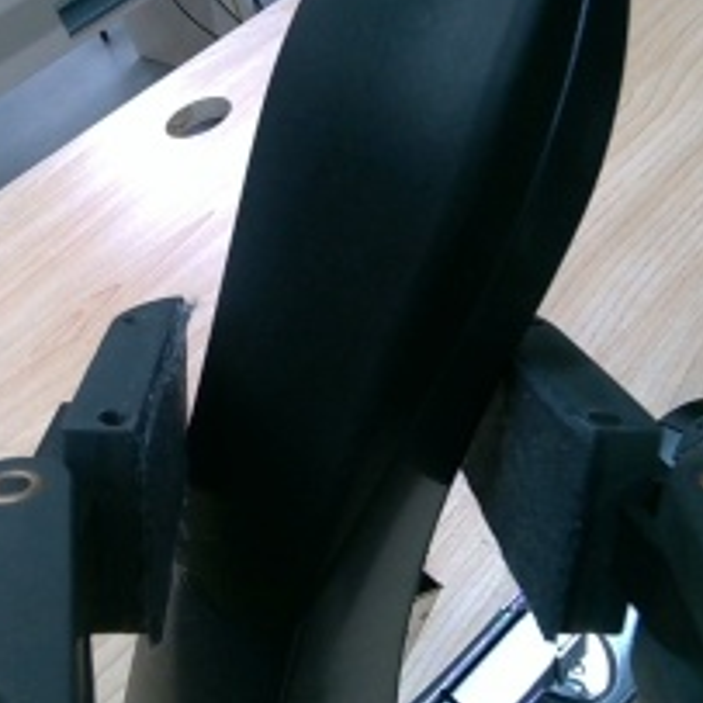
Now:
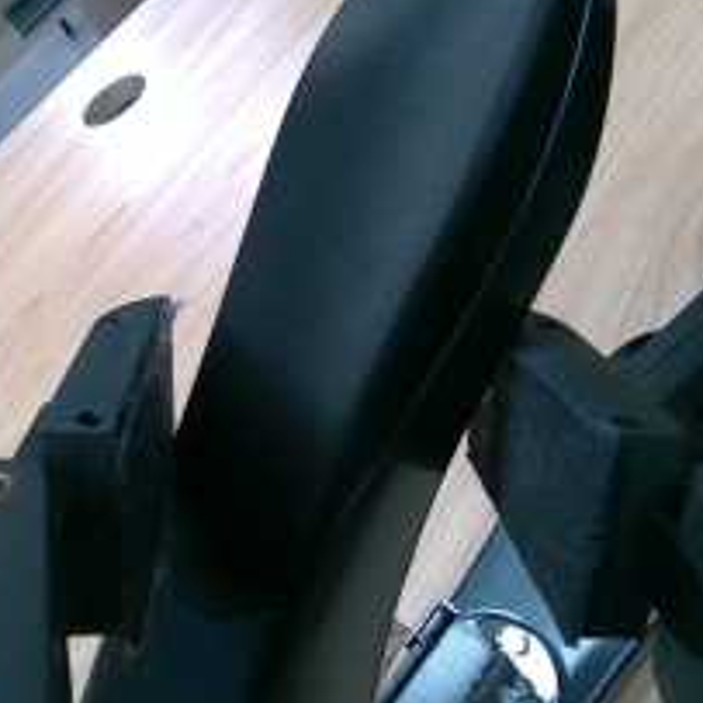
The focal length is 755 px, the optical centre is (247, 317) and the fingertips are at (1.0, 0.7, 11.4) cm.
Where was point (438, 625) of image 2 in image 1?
[506, 621]
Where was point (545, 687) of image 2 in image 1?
[597, 673]
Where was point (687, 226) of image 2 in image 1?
out of view
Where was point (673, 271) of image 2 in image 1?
out of view
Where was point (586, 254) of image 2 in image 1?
[647, 329]
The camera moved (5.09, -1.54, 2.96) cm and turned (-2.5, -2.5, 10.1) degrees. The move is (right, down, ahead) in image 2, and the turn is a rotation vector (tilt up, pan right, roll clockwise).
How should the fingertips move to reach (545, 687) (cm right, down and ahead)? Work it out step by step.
Match in image 1: (597, 673)
Lens distortion: small
Corrected for the turn = (597, 673) rotated by (2.5, 2.5, -10.1) degrees = (686, 572)
Shift in x = 686 - 545 = 141 px
Pixels from centre = 686 - 247 = 439 px
Depth = (focal length · move right - pixels from centre · move ahead) / shift = (755 · 5.09 - 439 · 2.96) / 141 = (3842.95 - 1299.44) / 141 = 2543.51 / 141 = 18.0 cm
Right of the camera = (x - centre x) · depth / focal length = (545 - 247) · 18.0 / 755 = 7.1 cm
Down from the camera = (y - centre y) · depth / focal length = (687 - 317) · 18.0 / 755 = 8.8 cm
From the fingertips = (right, down, depth) - fingertips = (7.1, 8.8, 18.0) - (1.0, 0.7, 11.4) = (6.1, 8.1, 6.6) cm
Between the fingers? no
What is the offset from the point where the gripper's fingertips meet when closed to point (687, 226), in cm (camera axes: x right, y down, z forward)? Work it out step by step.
Match in image 1: out of view, so can't triangulate
Depth ≈ 24.2 cm
Right of the camera = (x - centre x) · depth / focal length = (687 - 247) · 24.2 / 755 = 14.1 cm
Down from the camera = (y - centre y) · depth / focal length = (226 - 317) · 24.2 / 755 = -2.9 cm
From the fingertips = (right, down, depth) - fingertips = (14.1, -2.9, 24.2) - (1.0, 0.7, 11.4) = (13.1, -3.6, 12.8) cm
Between the fingers? no
